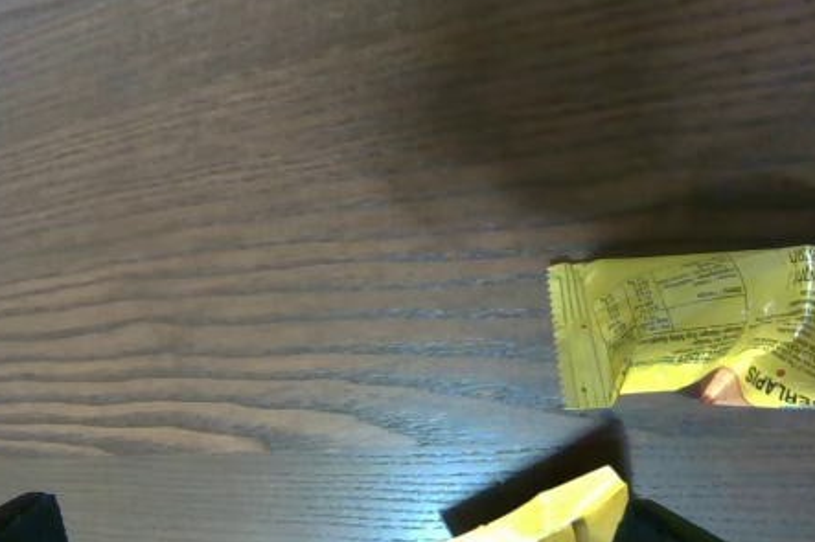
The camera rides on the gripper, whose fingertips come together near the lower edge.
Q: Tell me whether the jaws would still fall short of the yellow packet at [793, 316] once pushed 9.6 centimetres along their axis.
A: No
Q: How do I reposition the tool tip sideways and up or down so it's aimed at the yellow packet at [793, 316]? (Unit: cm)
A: 11.6 to the right, 0.7 up
